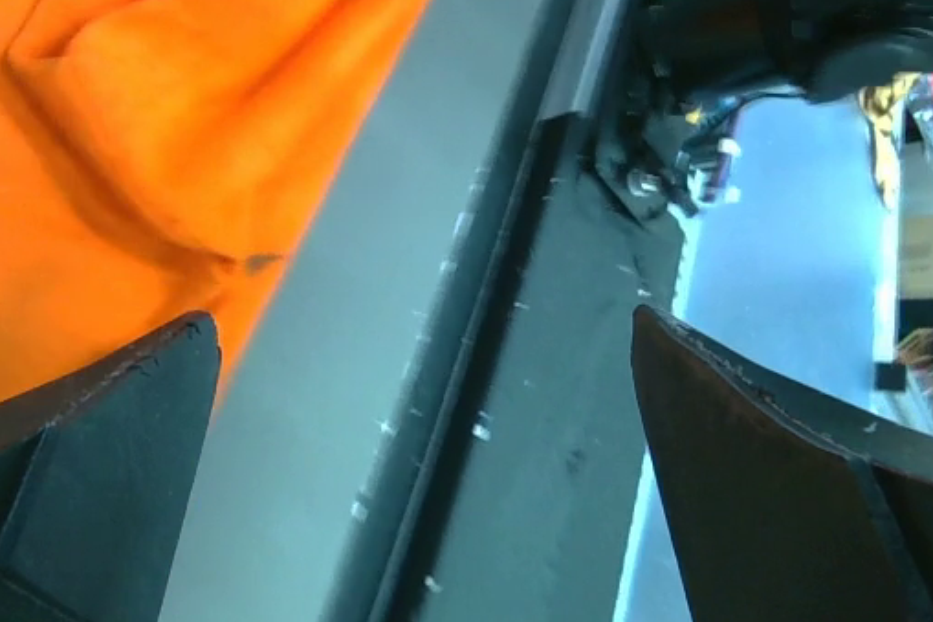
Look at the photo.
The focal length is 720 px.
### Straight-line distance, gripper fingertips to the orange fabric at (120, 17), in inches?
3.5

